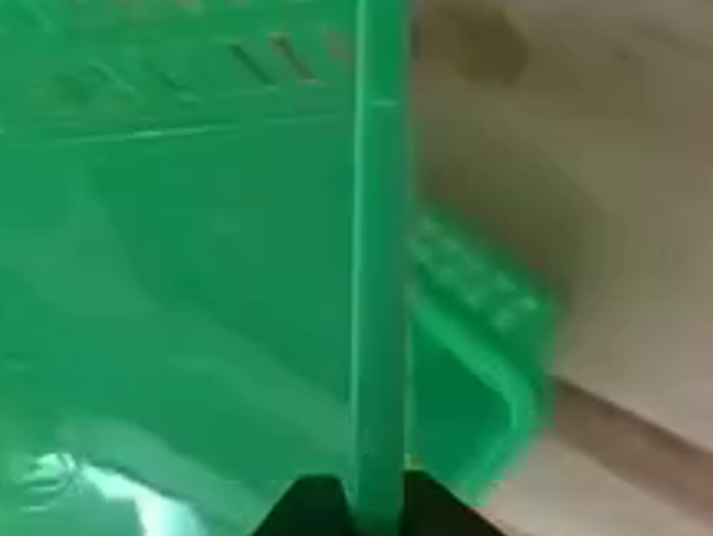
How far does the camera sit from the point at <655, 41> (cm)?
~23.4 cm

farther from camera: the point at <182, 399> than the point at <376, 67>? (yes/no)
yes

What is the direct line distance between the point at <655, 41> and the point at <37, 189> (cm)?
~13.2 cm

